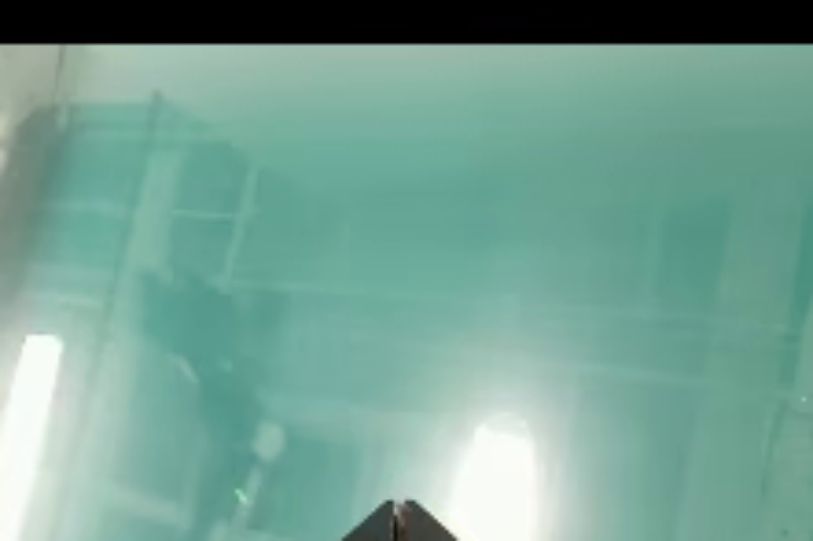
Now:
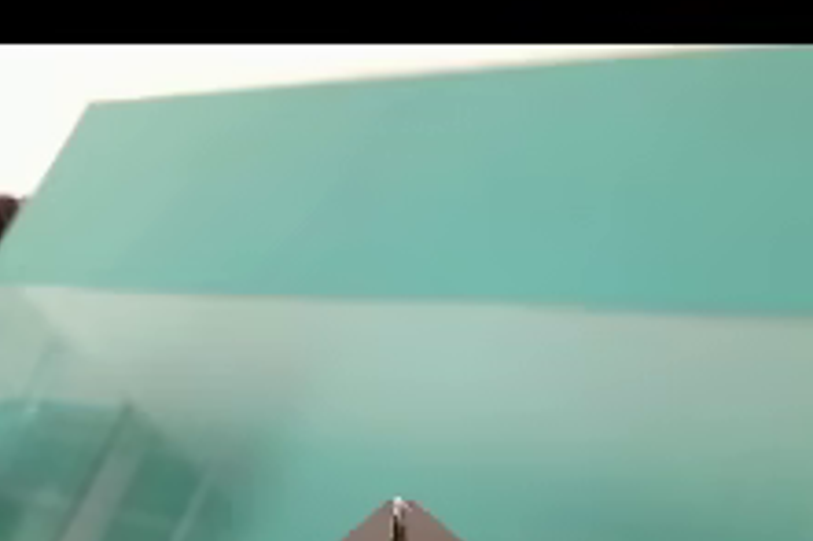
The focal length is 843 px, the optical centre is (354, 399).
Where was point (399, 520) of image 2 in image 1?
on the gripper
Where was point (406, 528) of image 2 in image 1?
on the gripper
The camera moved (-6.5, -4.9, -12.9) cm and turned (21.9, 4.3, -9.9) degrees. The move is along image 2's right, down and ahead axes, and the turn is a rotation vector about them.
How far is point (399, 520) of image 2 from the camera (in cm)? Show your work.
In image 1: it moves with the camera, so can't triangulate
Depth ≈ 15.6 cm
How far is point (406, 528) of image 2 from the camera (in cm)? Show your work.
In image 1: it moves with the camera, so can't triangulate
Depth ≈ 15.1 cm
